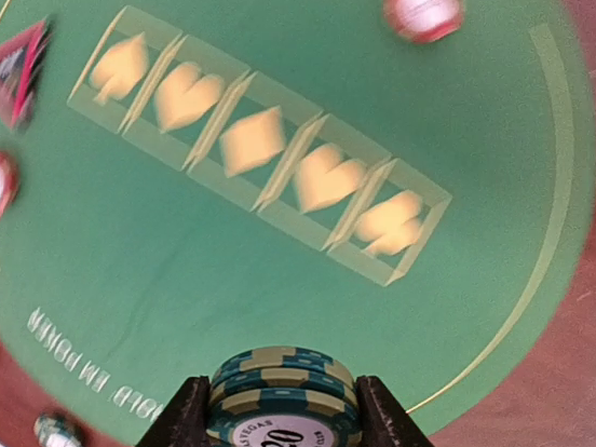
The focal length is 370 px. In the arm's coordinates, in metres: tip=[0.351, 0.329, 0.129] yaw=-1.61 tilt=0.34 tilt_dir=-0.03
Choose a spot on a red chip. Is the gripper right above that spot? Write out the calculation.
Red chip: pixel (423, 7)
Going straight down, the gripper lands at: (282, 397)
Gap right in the image ≈ 0.084 m
Gap up in the image ≈ 0.157 m
Image right, in the arm's axes = (cos(yaw), sin(yaw)) = (cos(-1.61), sin(-1.61)) = (-0.039, -0.999)
Image up, in the arm's axes = (-sin(yaw), cos(yaw)) = (0.999, -0.039)
Move = gap right · image right + gap up · image up = 0.084 · (-0.039, -0.999) + 0.157 · (0.999, -0.039) = (0.154, -0.090) m
Target = tip + move = (0.351, 0.329) + (0.154, -0.090) = (0.505, 0.239) m
Distance to move = √(0.154² + (-0.090)²) = 0.178 m
Lined up (within 0.02 m)? 0.178 ≥ 0.02, so no
